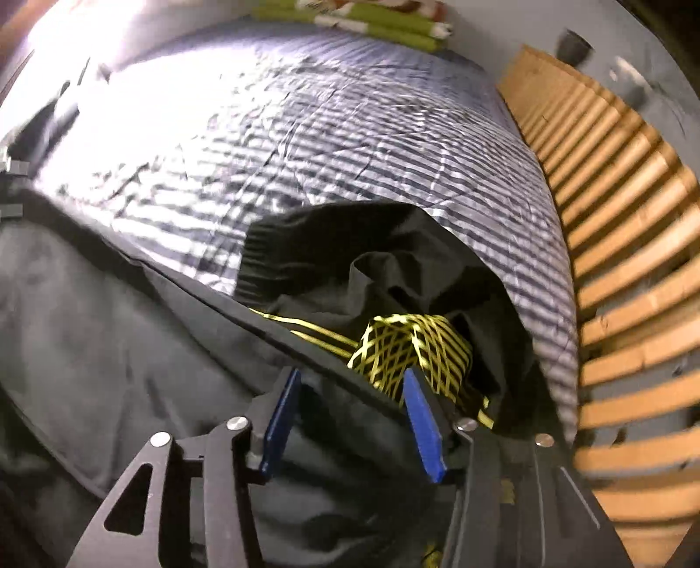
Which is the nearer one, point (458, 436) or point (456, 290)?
point (458, 436)

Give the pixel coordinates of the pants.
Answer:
(110, 341)

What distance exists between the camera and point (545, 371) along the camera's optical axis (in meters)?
0.209

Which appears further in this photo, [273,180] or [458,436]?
[273,180]

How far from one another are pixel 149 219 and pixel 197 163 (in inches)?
3.25

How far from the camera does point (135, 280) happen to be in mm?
148

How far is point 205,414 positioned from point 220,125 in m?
0.319

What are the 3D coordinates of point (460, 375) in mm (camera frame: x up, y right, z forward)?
(-44, 64, 144)

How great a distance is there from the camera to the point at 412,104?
1.191 ft

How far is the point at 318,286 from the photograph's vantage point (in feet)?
0.601

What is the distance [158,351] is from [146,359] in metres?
0.011

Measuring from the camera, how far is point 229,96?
0.282 metres

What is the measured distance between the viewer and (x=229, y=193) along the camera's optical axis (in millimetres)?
210

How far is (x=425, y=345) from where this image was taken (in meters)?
0.138

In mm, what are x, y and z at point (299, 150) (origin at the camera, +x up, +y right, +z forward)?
(161, -55, 252)

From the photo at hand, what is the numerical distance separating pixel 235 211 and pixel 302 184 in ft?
0.222

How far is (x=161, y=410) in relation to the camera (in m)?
0.120

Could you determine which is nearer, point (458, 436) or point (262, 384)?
point (458, 436)
